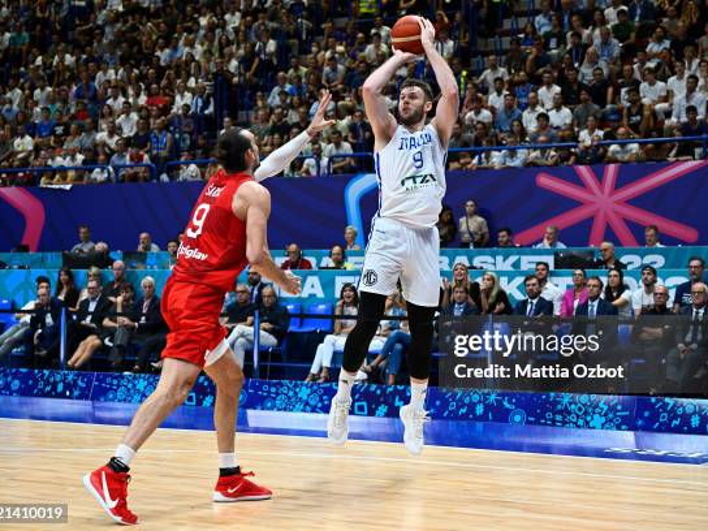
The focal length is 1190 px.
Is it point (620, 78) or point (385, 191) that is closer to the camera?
point (385, 191)

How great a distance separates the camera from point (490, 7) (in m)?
19.4

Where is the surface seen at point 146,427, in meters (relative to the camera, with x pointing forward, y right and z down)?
(6.04, -1.05, 0.82)

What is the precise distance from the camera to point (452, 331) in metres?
12.0

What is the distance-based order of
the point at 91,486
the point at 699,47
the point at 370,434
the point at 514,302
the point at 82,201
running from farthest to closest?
the point at 82,201, the point at 699,47, the point at 514,302, the point at 370,434, the point at 91,486

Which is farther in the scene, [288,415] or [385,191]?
[288,415]

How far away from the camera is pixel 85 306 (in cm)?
1530

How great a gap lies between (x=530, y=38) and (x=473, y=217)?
13.0ft

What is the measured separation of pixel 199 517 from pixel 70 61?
736 inches

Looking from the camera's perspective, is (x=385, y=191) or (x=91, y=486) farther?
(x=385, y=191)

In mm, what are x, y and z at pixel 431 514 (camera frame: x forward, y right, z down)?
(6297, 409, 1316)

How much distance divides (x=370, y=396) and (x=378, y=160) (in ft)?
16.0

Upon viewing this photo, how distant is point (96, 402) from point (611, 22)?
9.26 metres

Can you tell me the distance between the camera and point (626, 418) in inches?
440

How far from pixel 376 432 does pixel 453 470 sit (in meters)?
2.74

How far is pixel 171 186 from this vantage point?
18.4m

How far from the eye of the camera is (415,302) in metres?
8.00

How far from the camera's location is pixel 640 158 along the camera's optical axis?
15.1 metres

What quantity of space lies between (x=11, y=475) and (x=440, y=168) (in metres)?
3.41

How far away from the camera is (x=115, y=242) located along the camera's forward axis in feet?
63.5

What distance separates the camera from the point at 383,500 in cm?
680

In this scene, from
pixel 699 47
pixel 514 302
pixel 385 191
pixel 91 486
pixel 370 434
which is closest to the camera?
pixel 91 486

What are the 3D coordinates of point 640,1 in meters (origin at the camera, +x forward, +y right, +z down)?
(17.33, 4.18, -3.84)
